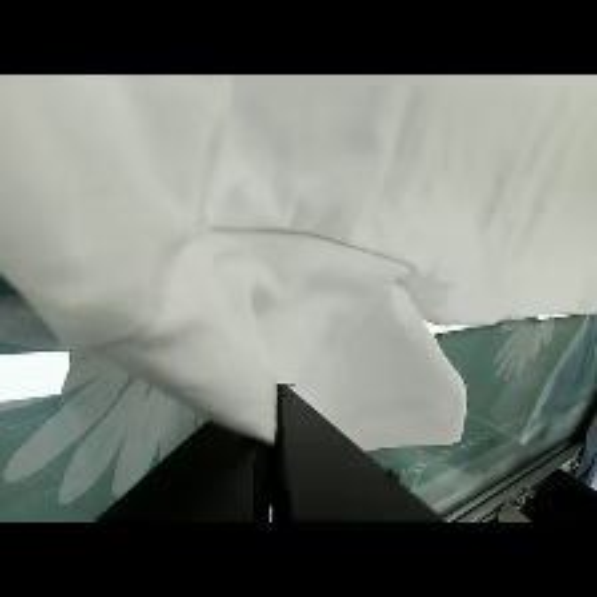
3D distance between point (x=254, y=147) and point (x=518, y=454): 18.3 in
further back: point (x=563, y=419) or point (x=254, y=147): point (x=563, y=419)
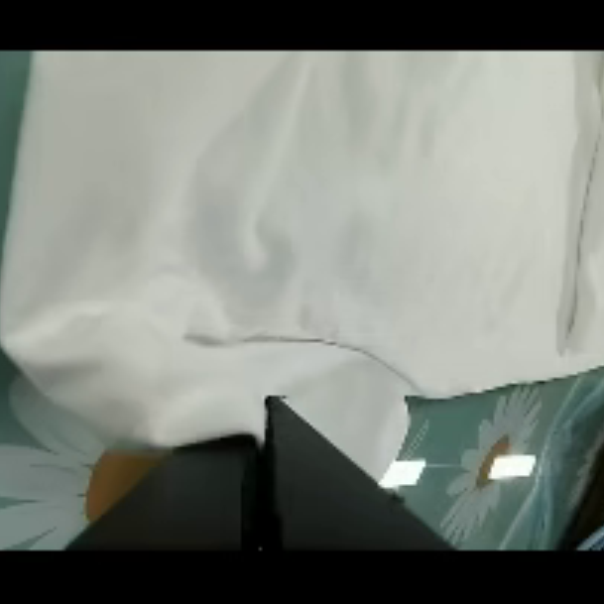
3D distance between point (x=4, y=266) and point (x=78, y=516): 3.2 in
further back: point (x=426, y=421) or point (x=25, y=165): point (x=426, y=421)
